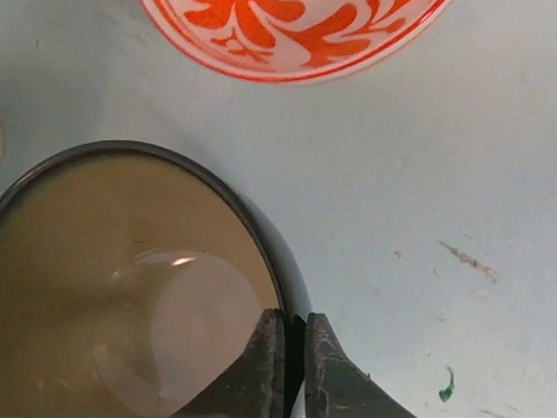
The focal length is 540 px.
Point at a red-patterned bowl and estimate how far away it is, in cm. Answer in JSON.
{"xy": [279, 19], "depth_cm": 19.3}
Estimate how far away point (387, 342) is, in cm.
20.0
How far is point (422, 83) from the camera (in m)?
0.195
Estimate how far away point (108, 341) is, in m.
0.194
